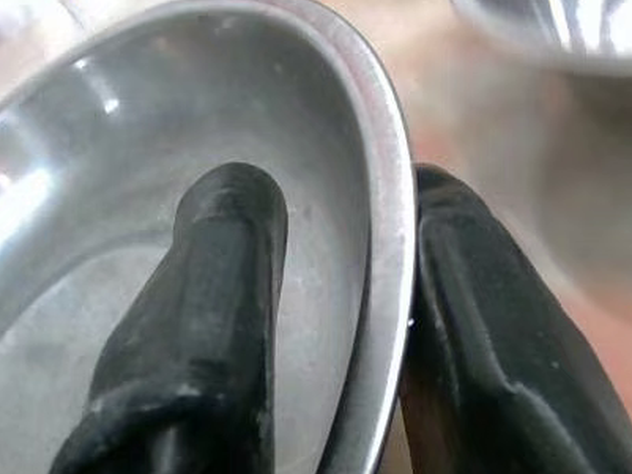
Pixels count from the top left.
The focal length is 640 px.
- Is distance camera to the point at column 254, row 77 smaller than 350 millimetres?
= yep
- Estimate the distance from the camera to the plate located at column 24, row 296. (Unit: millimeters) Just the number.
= 191
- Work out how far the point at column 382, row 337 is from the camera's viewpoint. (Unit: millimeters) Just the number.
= 67
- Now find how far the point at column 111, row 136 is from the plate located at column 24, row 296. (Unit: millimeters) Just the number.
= 56
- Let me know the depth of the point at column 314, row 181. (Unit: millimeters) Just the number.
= 141
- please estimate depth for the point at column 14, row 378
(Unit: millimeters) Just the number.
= 175
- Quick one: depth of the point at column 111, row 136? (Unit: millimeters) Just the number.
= 190
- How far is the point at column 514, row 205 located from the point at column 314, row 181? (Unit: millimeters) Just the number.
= 44
